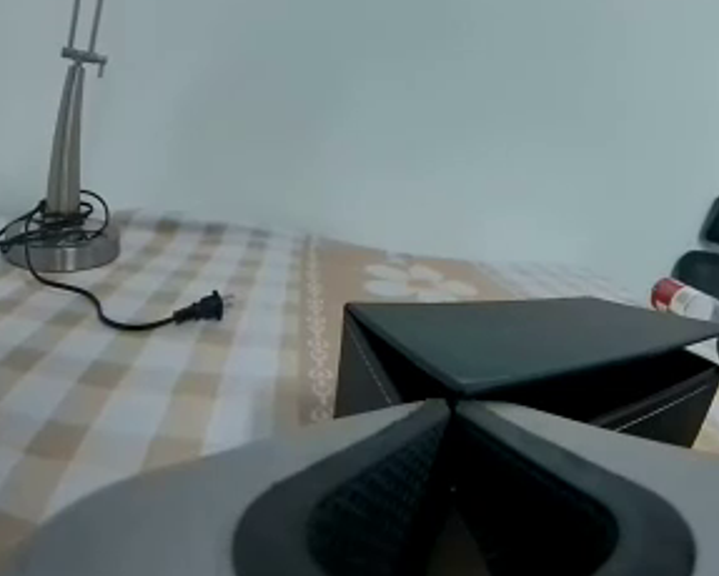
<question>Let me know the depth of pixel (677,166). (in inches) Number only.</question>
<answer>30.7</answer>
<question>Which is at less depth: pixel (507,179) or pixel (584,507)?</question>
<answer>pixel (584,507)</answer>
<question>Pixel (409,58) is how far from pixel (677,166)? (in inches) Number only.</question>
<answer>32.7</answer>
